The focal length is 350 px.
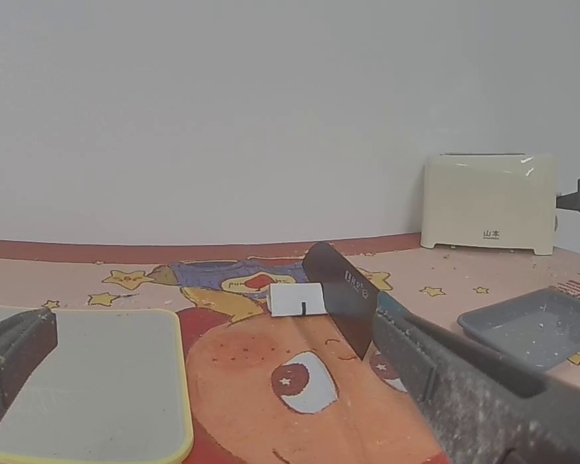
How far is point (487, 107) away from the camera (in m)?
0.703

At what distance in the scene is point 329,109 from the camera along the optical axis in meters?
0.612

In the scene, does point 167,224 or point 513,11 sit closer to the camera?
point 167,224

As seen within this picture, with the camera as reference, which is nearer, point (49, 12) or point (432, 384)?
point (432, 384)

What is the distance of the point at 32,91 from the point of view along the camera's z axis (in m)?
0.459

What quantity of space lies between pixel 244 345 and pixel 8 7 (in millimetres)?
674

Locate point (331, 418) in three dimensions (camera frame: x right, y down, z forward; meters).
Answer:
(0.031, 0.125, 0.231)

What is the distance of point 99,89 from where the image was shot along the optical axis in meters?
0.494

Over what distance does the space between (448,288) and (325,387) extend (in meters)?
0.255

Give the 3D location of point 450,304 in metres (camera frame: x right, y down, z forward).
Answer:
(0.184, 0.087, 0.402)

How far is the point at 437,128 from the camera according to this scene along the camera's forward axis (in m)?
0.680

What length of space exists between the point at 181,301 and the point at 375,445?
0.841 feet

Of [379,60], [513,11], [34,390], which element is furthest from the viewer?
[513,11]

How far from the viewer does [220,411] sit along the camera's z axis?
22.9cm

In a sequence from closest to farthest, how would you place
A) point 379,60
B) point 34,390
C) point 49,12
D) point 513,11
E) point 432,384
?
1. point 432,384
2. point 34,390
3. point 49,12
4. point 379,60
5. point 513,11

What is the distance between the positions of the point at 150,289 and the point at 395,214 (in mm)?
483

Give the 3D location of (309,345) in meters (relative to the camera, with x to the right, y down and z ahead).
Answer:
(0.019, 0.102, 0.319)

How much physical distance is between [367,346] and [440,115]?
55.9 cm

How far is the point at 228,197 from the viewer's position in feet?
1.963

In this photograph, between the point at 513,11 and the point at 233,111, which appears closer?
the point at 233,111

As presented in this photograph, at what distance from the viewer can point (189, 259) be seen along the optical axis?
529 mm

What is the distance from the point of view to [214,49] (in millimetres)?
533

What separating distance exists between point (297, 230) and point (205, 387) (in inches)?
16.49
